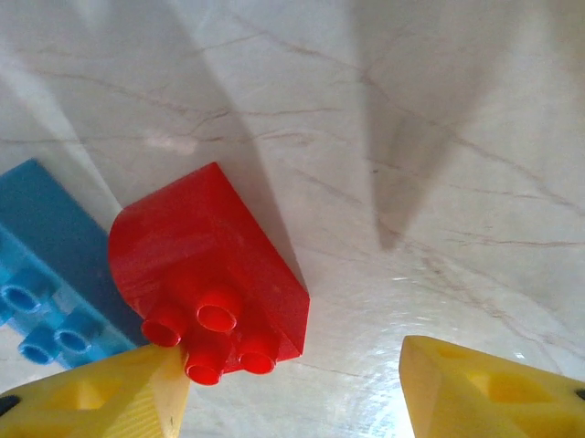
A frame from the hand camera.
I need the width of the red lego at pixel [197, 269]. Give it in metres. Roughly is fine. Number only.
0.04
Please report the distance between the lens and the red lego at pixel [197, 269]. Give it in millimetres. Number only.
75
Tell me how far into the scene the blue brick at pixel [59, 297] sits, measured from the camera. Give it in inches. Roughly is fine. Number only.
3
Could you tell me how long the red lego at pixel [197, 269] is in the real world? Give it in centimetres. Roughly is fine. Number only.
5
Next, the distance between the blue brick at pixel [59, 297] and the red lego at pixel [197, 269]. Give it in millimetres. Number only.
39
